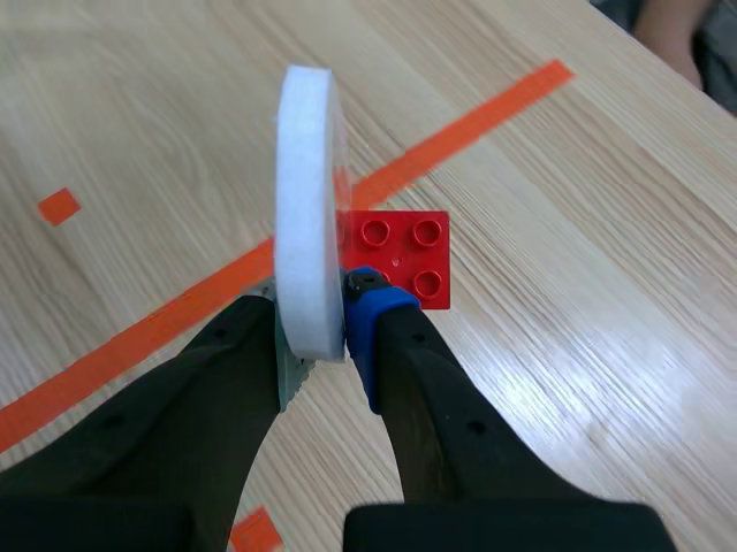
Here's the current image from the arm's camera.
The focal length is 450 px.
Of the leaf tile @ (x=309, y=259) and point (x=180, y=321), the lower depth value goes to the leaf tile @ (x=309, y=259).
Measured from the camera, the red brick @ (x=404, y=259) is 15.1 centimeters away.
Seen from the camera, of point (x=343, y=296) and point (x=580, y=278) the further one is point (x=580, y=278).
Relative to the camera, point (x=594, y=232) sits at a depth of 27.3 centimeters.
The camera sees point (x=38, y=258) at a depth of 25.4 centimeters.
